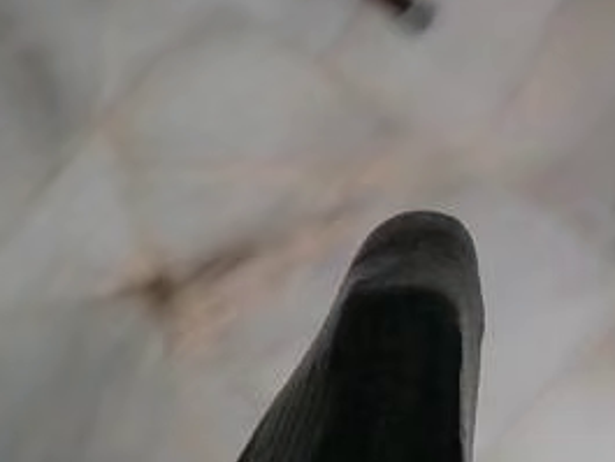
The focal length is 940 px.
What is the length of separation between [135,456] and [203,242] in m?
0.17

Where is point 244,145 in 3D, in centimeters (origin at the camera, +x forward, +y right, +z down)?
(78.1, -4.9, -6.9)

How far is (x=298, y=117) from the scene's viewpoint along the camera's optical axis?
78.6 centimetres

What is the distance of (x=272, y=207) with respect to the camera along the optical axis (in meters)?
0.76

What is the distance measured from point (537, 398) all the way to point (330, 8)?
374mm

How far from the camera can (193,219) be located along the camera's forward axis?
0.76 m

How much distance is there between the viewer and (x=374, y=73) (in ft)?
2.61

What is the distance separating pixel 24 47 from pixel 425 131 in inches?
13.99

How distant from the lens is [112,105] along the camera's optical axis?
0.82 metres

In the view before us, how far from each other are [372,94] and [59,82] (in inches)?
10.48

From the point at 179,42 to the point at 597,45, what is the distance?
1.180 feet

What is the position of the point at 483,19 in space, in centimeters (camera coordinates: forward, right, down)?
(80.0, 15.3, -18.3)

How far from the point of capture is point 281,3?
0.82m

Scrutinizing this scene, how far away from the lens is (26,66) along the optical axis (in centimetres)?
84.7

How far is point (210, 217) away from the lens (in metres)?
0.76

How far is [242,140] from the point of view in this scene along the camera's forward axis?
783mm

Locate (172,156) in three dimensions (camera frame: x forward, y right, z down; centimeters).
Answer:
(78.6, -10.6, -6.0)

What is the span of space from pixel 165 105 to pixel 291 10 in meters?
0.13
